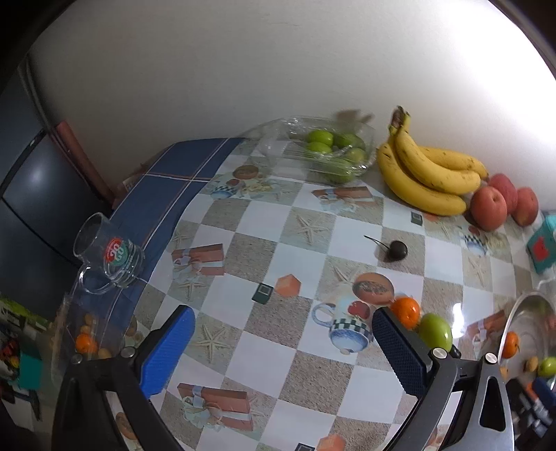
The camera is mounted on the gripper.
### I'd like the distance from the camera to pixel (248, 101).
37.3 cm

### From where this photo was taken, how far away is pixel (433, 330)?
16.4 cm

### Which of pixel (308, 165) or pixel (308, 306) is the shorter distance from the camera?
Pixel (308, 306)

